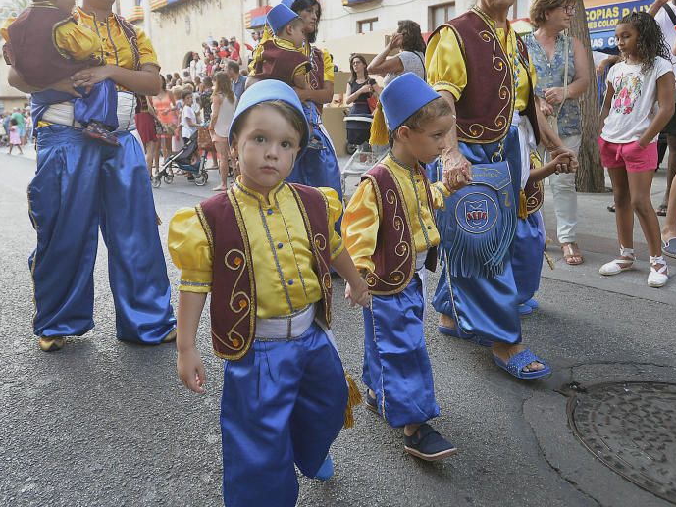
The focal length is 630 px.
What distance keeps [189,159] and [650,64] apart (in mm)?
8556

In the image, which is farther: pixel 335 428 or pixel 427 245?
pixel 427 245

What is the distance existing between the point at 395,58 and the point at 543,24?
2150 mm

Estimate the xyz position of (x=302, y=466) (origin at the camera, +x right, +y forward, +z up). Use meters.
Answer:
(-0.12, 2.11, -0.71)

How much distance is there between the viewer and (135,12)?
133 feet

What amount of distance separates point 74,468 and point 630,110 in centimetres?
422

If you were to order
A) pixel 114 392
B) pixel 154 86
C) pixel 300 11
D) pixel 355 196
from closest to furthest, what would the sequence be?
1. pixel 355 196
2. pixel 114 392
3. pixel 154 86
4. pixel 300 11

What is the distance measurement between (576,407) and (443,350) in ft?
2.78

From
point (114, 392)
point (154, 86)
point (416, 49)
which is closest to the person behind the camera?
point (114, 392)

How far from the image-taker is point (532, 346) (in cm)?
348

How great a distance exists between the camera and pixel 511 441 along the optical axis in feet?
8.34

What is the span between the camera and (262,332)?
6.37 ft

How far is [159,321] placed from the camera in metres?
3.66

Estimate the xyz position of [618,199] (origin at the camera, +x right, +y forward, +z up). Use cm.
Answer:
(213, 479, 41)

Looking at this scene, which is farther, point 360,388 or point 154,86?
point 154,86

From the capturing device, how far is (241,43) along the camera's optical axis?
3140cm

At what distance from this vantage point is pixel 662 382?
117 inches

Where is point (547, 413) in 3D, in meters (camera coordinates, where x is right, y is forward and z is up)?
(0.91, 2.74, -0.69)

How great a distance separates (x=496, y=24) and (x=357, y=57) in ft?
25.4

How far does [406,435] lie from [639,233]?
4427 millimetres

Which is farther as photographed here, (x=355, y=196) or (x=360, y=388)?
(x=360, y=388)

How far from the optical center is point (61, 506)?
2157 millimetres

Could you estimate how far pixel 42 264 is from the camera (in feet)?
11.6
